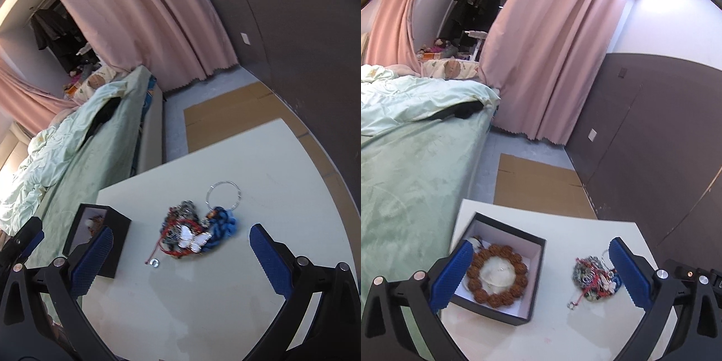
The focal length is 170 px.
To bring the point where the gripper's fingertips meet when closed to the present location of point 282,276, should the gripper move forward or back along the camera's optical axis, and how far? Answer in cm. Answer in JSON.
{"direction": "back", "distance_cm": 6.7}

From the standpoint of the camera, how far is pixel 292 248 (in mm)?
158

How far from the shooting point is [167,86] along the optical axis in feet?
4.92

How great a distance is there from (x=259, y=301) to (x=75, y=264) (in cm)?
18.8

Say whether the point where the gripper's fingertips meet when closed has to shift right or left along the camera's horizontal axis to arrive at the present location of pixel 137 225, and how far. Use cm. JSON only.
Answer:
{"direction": "left", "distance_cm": 7.8}

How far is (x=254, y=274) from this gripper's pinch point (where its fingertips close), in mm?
120

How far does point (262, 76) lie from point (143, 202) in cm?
126.1

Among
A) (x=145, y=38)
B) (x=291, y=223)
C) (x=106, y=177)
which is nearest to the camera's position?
(x=291, y=223)

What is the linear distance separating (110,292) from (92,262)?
234 mm

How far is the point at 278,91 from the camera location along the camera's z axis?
2.862ft

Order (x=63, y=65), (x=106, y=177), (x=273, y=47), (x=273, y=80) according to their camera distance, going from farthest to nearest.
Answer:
(x=63, y=65) → (x=273, y=80) → (x=273, y=47) → (x=106, y=177)

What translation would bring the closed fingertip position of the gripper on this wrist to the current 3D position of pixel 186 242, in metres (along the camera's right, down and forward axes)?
(0.007, 0.046, 0.081)

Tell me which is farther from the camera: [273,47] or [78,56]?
[78,56]

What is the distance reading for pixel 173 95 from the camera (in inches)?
63.39

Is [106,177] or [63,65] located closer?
[106,177]

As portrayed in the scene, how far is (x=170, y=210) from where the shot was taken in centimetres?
27.5

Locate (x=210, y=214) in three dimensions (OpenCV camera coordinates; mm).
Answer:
(39, 44, 215)

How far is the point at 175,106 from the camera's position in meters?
1.45

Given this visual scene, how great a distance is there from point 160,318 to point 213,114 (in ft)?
3.86

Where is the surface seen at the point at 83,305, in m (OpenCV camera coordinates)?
(-0.197, 0.256, 0.236)

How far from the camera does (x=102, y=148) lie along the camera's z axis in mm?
579

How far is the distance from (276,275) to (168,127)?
1.32 m

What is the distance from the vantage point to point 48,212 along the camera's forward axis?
1.763ft

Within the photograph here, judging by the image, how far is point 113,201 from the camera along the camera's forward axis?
0.36 m

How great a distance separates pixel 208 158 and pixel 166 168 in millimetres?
89

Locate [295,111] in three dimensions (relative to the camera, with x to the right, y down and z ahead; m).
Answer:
(0.671, -0.397, 0.768)
